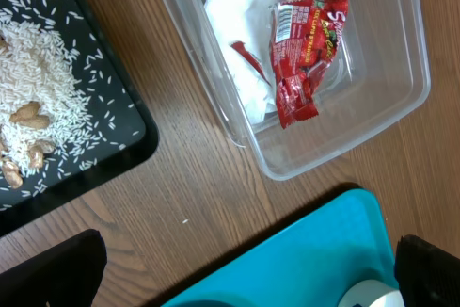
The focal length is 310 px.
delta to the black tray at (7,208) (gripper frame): 22.2 cm to the left, 10.5 cm down and 14.7 cm forward.
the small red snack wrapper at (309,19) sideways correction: 5.1 cm to the right.
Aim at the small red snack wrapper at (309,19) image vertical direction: Up.
